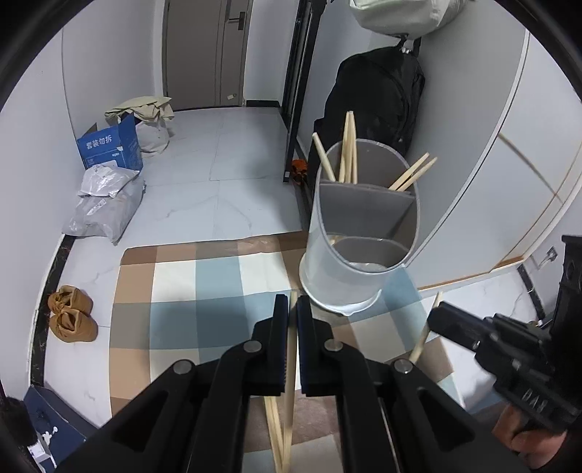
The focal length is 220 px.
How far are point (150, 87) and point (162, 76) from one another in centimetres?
17.5

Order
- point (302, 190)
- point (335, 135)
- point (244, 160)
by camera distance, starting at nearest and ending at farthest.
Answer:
point (335, 135) → point (302, 190) → point (244, 160)

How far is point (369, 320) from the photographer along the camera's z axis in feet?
1.024

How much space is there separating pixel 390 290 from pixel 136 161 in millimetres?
1389

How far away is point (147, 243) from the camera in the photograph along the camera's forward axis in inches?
31.81

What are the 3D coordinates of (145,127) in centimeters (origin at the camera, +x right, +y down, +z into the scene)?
(-89.0, -75.0, 101.5)

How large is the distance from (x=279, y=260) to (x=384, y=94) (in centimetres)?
37.6

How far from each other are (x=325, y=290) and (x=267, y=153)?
1.312 meters

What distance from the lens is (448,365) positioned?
25.0 centimetres

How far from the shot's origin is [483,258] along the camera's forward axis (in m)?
0.656

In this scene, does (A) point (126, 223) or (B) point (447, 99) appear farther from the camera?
(A) point (126, 223)

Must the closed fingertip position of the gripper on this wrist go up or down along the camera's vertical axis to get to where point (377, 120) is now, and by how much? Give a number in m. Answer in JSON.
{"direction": "up", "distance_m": 0.284}

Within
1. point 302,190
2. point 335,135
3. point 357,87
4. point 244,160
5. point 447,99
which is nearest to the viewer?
point 447,99

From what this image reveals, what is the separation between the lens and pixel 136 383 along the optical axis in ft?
0.647

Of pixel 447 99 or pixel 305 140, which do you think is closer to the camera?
pixel 447 99

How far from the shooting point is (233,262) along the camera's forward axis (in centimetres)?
34.2

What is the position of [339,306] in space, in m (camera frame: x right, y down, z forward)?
(0.064, 0.075, 0.283)

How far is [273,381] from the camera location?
2.48 inches

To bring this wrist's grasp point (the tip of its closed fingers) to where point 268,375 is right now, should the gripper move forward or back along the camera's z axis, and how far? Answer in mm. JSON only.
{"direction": "back", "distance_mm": 65}

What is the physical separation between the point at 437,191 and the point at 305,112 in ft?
3.357

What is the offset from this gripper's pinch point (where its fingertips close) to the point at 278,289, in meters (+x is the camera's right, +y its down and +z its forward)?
(-0.018, 0.024, 0.196)

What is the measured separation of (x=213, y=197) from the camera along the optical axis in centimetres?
103.6

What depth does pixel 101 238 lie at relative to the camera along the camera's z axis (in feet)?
2.508

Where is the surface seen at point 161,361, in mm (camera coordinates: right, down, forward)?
(-165, 144, 226)

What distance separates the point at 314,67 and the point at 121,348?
1.311 m

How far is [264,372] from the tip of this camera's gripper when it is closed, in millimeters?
65
